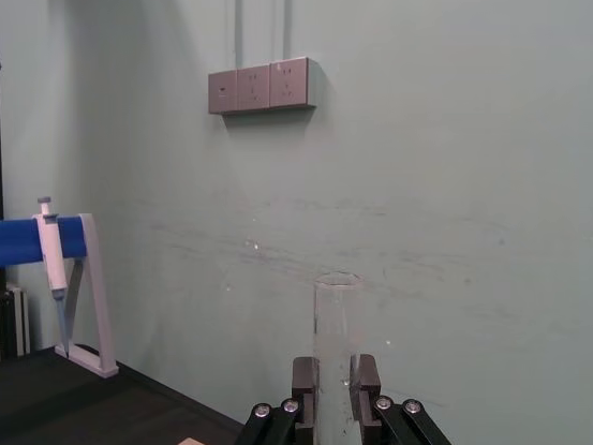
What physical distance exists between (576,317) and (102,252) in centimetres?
122.8

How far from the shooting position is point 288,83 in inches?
31.85

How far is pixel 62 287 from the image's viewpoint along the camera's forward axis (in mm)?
664

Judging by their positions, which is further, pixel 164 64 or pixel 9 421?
pixel 164 64

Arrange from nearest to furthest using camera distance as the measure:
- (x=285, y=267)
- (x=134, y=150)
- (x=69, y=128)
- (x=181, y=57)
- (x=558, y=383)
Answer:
(x=558, y=383) → (x=285, y=267) → (x=181, y=57) → (x=134, y=150) → (x=69, y=128)

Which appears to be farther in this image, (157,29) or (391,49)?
(157,29)

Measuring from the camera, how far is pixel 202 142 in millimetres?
1013

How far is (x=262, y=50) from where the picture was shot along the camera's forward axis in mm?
885

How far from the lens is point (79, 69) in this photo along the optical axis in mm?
1304

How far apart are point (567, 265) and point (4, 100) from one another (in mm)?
1904

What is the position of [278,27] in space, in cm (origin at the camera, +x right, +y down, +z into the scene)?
(-3.7, -39.8, 85.6)

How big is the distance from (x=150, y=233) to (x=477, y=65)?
0.89 metres

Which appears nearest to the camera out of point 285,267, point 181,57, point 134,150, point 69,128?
point 285,267

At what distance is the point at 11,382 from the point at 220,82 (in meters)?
0.68

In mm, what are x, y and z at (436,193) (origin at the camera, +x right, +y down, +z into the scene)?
(233, -48, 693)

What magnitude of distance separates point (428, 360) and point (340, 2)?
0.66m

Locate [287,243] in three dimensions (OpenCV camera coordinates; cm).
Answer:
(-1.7, 4.5, 88.4)

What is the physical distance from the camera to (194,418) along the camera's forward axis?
0.61 metres

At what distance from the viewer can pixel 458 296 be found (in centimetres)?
68.5

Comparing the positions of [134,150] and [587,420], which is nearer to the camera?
[587,420]

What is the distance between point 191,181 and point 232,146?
0.16 meters

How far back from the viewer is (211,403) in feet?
3.53

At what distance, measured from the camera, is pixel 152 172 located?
1.13 m
